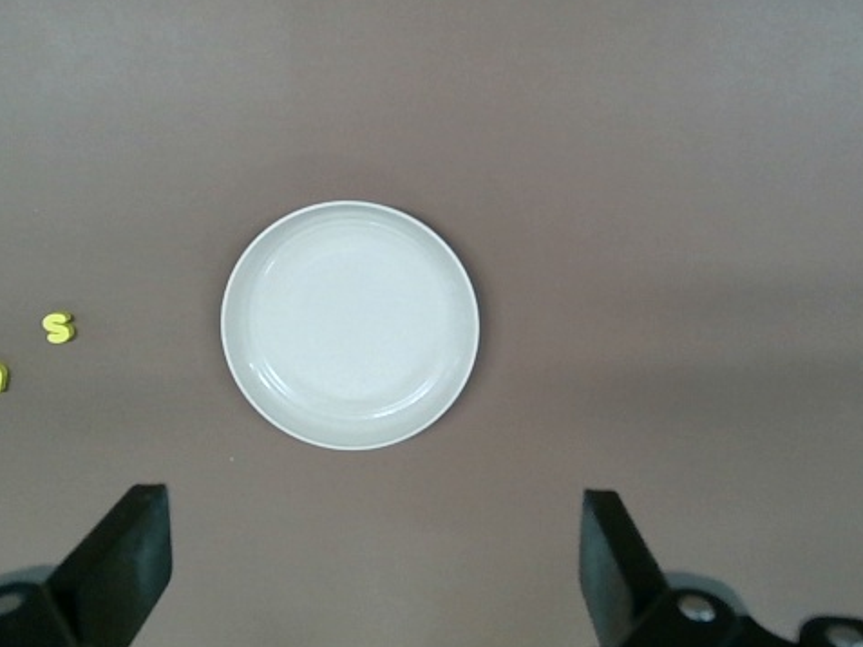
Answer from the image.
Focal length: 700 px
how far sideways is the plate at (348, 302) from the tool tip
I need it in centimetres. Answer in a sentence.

The left/right gap between the gripper fingers and the plate at (348, 302) measures 4.8 cm left.

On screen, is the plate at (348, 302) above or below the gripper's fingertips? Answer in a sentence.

The plate at (348, 302) appears above the gripper's fingertips in the camera image.

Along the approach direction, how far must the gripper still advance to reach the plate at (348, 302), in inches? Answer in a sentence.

To be level with the plate at (348, 302), the gripper must still advance 15.3 in.

